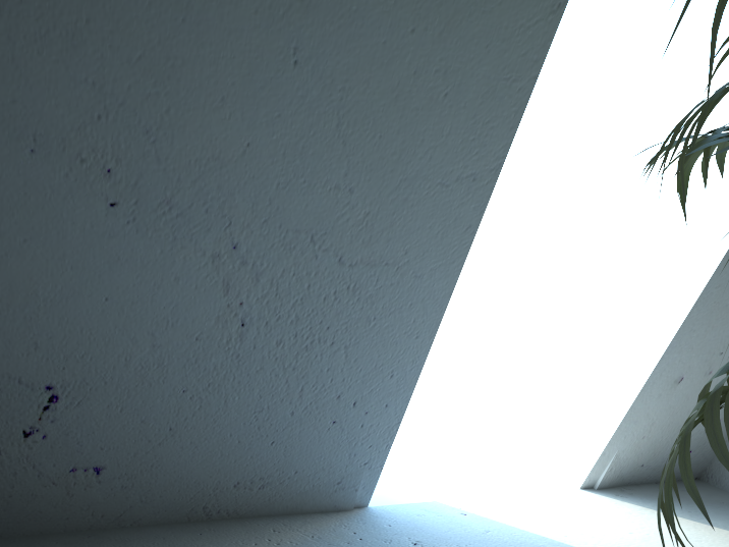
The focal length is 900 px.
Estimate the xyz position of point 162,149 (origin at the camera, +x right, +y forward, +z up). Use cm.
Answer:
(-34, 153, 21)

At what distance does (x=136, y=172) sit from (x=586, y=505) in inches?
63.1

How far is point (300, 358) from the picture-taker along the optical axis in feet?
6.45

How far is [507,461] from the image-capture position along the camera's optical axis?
9.13 feet

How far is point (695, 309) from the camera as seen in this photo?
7.21ft

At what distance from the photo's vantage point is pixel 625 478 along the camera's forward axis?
105 inches

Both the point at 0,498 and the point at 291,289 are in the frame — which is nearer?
the point at 291,289

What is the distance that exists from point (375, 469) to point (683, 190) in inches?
70.4

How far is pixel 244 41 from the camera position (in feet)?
4.71

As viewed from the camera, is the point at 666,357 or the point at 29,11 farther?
the point at 666,357

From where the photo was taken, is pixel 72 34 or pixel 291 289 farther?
pixel 291 289

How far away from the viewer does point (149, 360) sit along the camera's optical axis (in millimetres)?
1860

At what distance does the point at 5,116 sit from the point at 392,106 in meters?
0.63

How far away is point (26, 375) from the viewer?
1.81 meters

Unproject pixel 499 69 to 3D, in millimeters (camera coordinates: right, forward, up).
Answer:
(239, 1585, 360)

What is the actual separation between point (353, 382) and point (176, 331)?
444mm

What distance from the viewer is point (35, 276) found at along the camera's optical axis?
5.41ft

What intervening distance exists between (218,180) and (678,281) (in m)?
1.24

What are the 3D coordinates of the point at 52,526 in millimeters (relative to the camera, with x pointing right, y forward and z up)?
(-724, 2146, -587)

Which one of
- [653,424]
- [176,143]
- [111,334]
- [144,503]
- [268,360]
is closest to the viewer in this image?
[176,143]

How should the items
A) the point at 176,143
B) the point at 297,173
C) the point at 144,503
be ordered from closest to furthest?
the point at 176,143 < the point at 297,173 < the point at 144,503

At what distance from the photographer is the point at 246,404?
6.64 ft

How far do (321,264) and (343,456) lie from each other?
0.65 m
